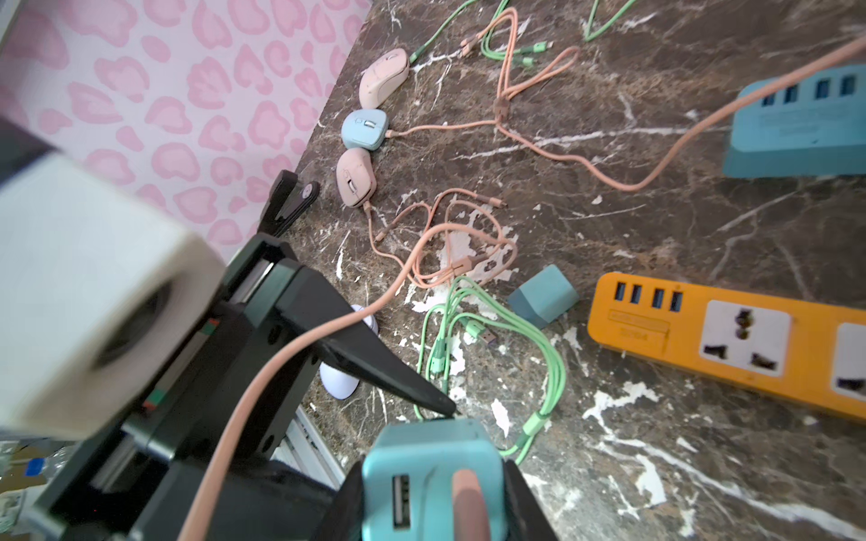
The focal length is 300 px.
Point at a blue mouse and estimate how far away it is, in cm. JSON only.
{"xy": [365, 125], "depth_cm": 47.5}
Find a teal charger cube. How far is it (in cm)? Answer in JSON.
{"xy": [539, 301], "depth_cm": 23.4}
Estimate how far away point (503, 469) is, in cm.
8.5
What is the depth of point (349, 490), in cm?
7.7
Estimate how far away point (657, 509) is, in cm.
19.7
